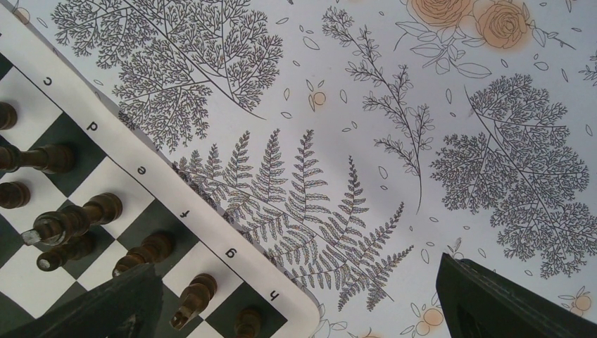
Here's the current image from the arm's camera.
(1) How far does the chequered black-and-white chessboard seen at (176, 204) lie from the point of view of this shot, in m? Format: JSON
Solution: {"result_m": 0.183}
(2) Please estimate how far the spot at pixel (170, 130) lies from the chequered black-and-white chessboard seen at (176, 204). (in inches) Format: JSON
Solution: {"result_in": 1.8}
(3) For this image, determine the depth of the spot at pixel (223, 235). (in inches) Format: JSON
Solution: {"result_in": 7.3}
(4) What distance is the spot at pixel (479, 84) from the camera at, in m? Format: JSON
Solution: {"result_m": 0.178}
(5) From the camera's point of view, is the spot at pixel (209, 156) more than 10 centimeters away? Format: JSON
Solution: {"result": true}
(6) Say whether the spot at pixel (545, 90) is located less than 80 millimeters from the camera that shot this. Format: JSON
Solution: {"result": false}
